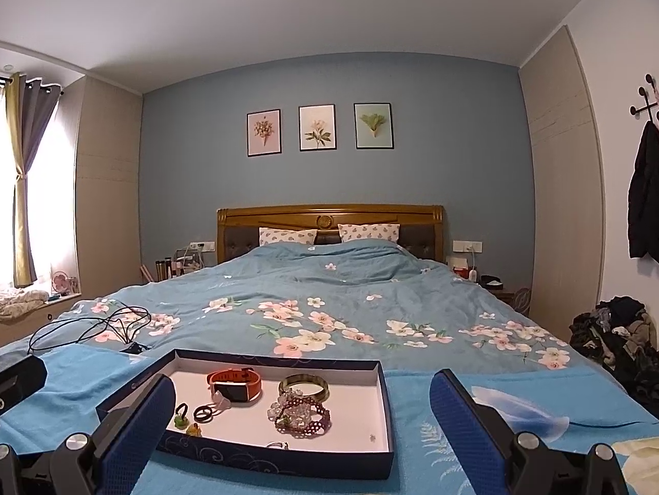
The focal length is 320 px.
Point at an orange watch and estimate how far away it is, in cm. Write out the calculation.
Location: (235, 386)
Edge pixels: (208, 387), (261, 384)
Size in the image = √((261 - 208)² + (387 - 384)²) = 53 px
Physical size ≈ 6.4 cm
Depth = focal length × physical size / size in the image = 320 × 6.4 / 53 = 38.6 cm
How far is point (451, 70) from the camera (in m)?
1.957
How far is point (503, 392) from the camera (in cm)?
33.3
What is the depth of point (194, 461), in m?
0.252
